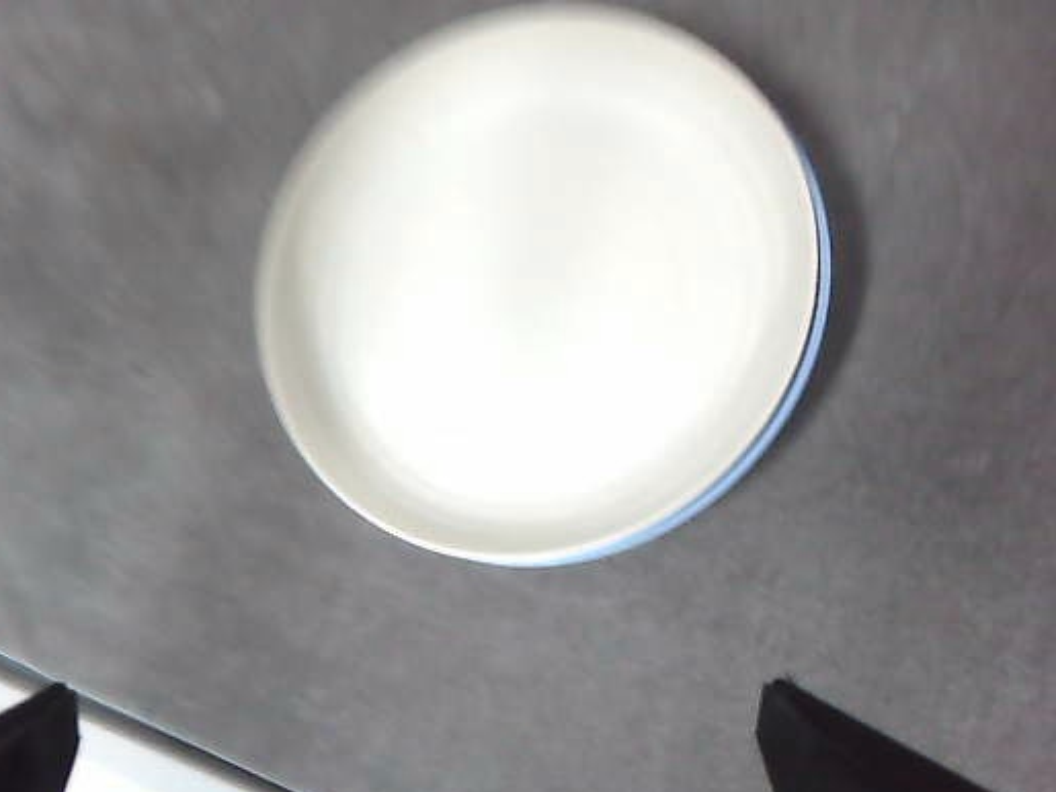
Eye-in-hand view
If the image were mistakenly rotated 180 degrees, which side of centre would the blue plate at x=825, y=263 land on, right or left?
left

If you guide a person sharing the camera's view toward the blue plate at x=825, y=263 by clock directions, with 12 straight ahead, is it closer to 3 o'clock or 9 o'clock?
3 o'clock

